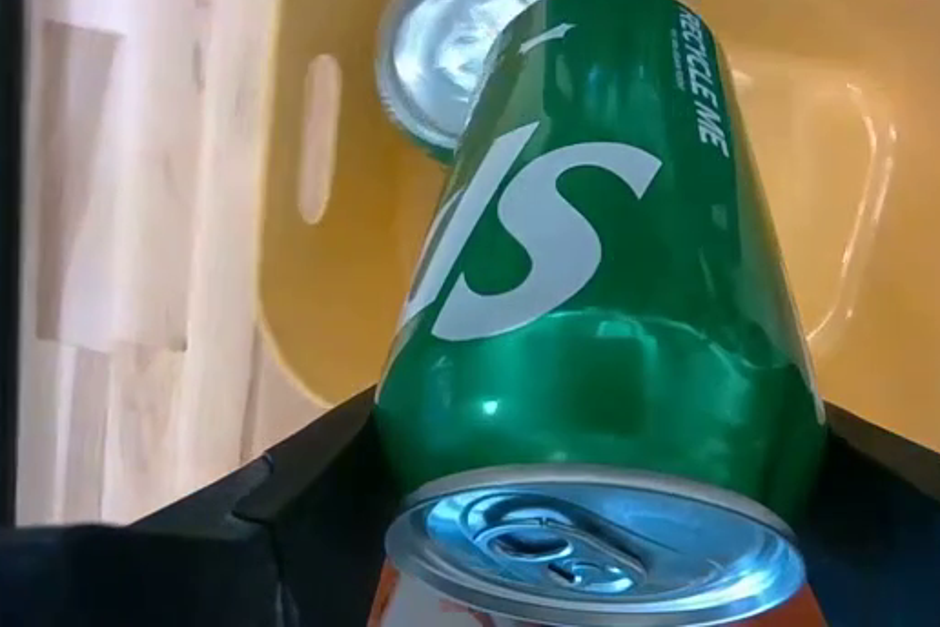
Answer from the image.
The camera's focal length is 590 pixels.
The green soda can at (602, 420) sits 4.3 cm from the gripper's fingertips.
